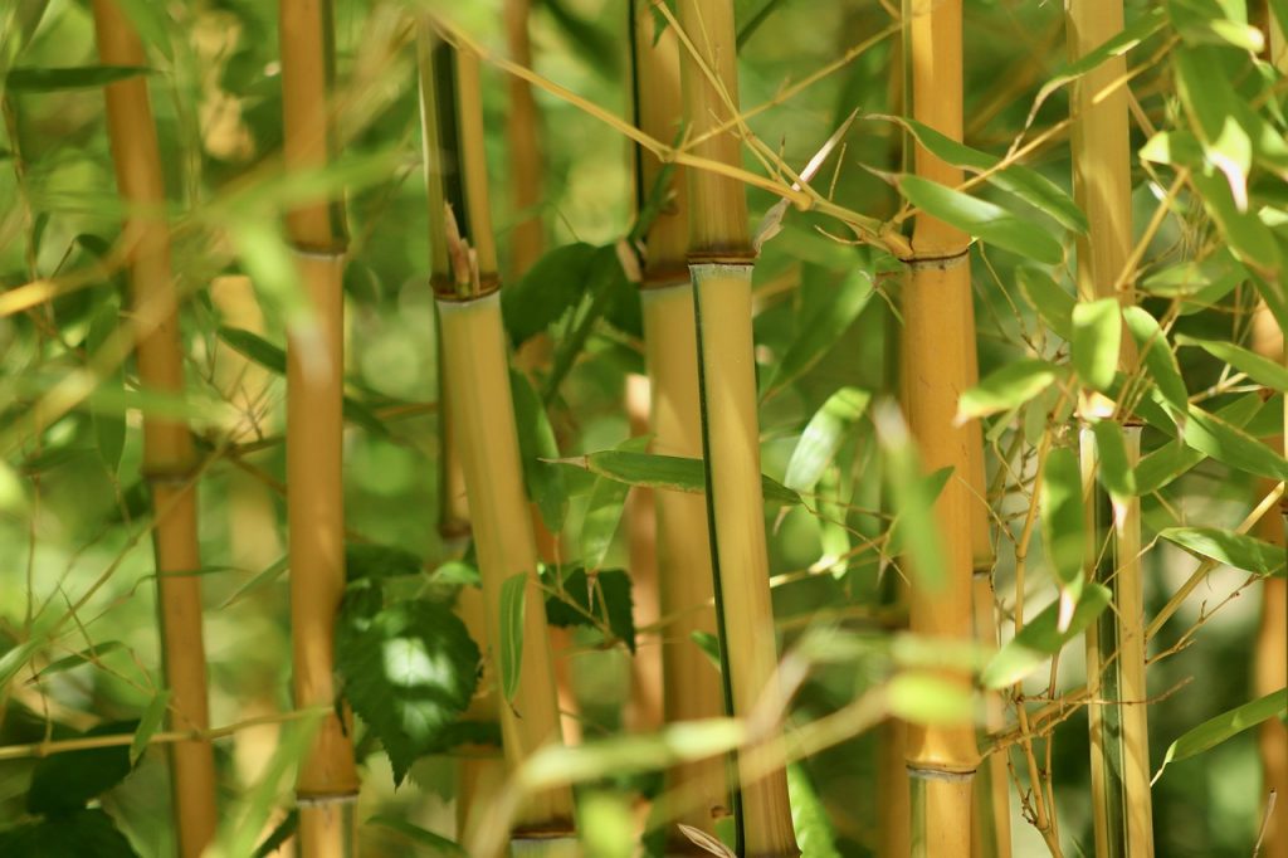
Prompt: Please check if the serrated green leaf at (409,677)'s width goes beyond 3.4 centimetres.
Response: Yes.

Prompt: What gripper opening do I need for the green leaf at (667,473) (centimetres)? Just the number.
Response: 1.5

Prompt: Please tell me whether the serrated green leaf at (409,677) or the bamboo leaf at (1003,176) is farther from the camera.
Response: serrated green leaf

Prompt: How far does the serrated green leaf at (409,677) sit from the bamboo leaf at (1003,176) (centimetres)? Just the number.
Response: 40.9

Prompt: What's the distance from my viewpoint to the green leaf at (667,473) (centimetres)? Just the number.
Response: 111.1

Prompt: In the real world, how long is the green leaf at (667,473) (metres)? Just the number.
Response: 0.119

